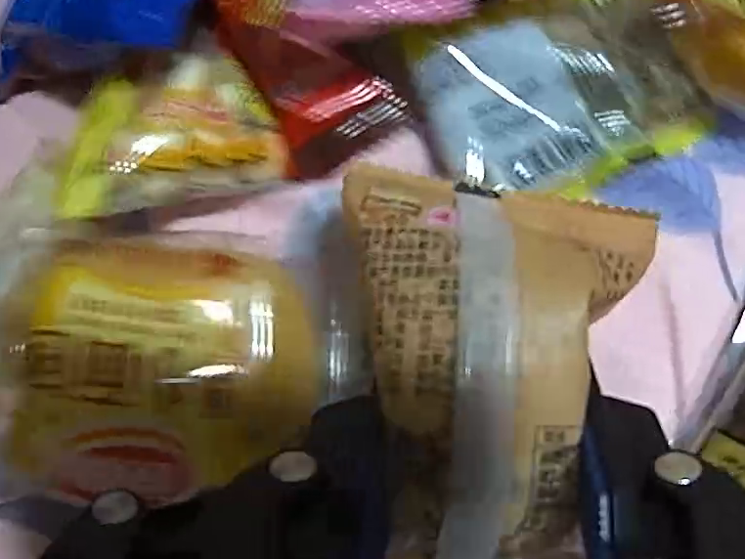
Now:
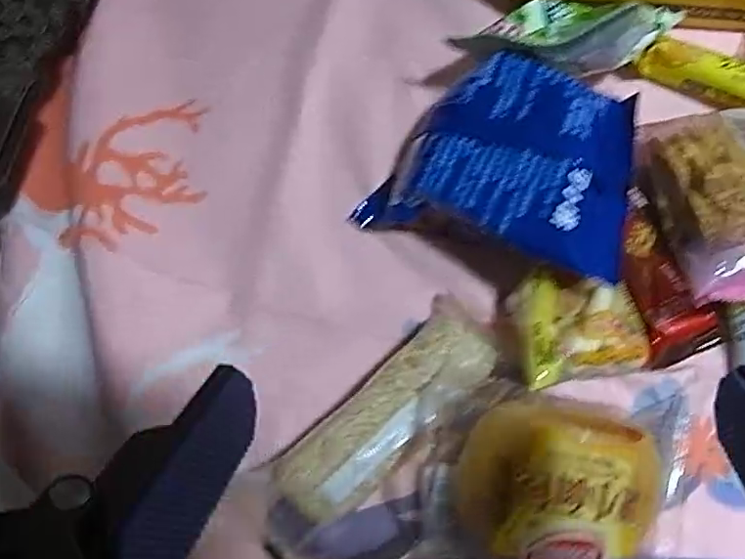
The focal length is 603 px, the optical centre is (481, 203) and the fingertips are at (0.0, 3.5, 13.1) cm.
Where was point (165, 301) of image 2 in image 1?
out of view
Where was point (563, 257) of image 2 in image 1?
[108, 28]
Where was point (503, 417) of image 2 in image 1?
[29, 264]
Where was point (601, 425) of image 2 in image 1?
[160, 254]
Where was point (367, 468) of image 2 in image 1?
out of view
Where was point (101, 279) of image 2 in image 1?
out of view
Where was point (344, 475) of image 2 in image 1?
out of view
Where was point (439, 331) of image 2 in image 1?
[17, 184]
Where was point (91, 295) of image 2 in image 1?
out of view
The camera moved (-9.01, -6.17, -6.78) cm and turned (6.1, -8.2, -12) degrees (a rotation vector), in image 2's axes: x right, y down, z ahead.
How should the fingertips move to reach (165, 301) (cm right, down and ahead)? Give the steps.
In image 1: out of view, so can't triangulate
Depth ≈ 23.1 cm
Right of the camera ≈ -13.6 cm
Down from the camera ≈ 4.2 cm
From the fingertips = (right, down, depth) − fingertips = (-13.6, 4.2, 23.1) − (0.0, 3.5, 13.1) = (-13.6, 0.7, 10.0) cm
Between the fingers? no
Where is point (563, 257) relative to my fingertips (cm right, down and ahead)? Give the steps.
In image 1: (108, 28)
Lens distortion: too large to triangulate
Depth ≈ 20.1 cm
Right of the camera = (x − centre x) × depth ÷ focal length = (563 − 481) × 20.1 ÷ 603 = 2.7 cm
Down from the camera = (y − centre y) × depth ÷ focal length = (257 − 203) × 20.1 ÷ 603 = 1.8 cm
From the fingertips = (right, down, depth) − fingertips = (2.7, 1.8, 20.1) − (0.0, 3.5, 13.1) = (2.7, -1.7, 7.0) cm
Between the fingers? no
